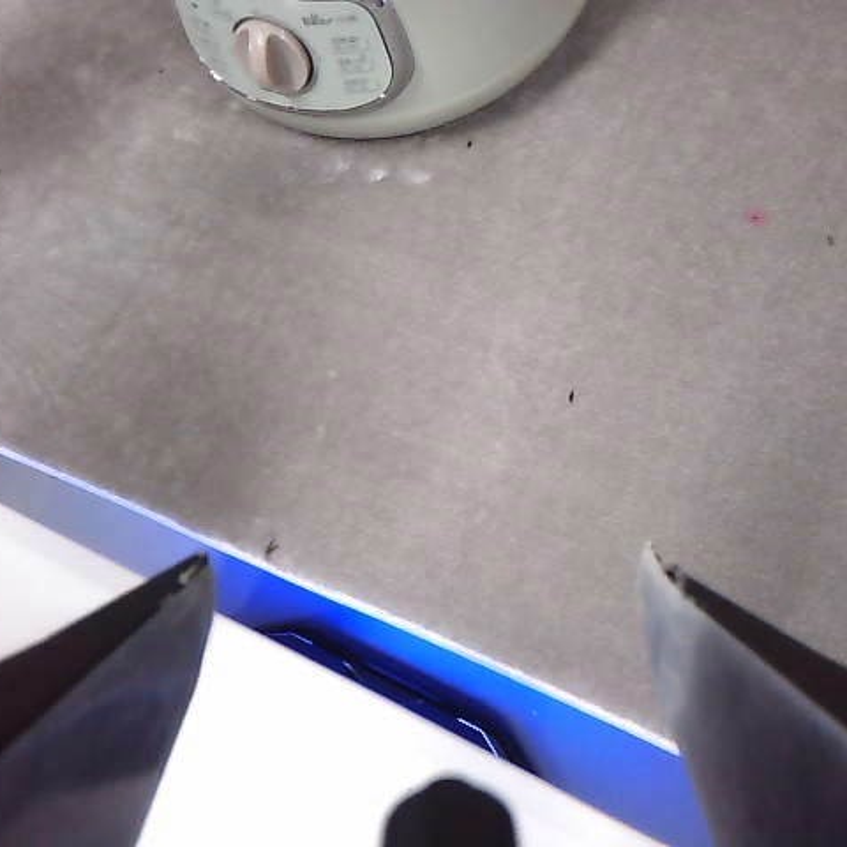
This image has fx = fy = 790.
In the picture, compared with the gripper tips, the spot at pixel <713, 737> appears lower.
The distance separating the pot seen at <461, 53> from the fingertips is 33.0 cm.
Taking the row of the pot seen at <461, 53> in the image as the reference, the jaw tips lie below it.
